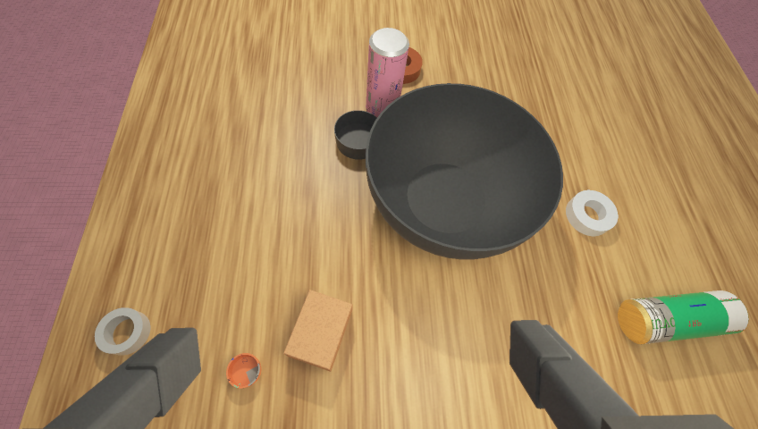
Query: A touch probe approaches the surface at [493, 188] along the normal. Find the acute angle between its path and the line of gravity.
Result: Roughly 33 degrees
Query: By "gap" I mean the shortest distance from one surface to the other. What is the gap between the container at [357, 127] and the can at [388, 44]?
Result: Roughly 0.012 metres
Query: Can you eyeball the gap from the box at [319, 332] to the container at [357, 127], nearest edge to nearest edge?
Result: Roughly 0.213 metres
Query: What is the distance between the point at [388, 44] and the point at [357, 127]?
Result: Roughly 0.140 metres
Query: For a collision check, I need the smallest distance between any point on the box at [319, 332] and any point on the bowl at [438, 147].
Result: Roughly 0.098 metres
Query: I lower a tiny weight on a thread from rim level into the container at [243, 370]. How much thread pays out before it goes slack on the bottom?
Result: Roughly 0.013 metres
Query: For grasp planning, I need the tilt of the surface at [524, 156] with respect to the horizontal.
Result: Roughly 65 degrees
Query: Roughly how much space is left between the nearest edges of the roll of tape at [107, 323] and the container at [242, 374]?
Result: Roughly 0.105 metres
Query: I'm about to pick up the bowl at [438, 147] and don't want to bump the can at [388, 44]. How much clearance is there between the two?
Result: Roughly 0.037 metres
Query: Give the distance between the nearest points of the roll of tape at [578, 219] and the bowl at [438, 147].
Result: Roughly 0.073 metres
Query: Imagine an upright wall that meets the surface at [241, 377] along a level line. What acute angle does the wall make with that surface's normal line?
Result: Roughly 0 degrees
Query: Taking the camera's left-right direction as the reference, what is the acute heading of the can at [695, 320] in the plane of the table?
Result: Roughly 6 degrees
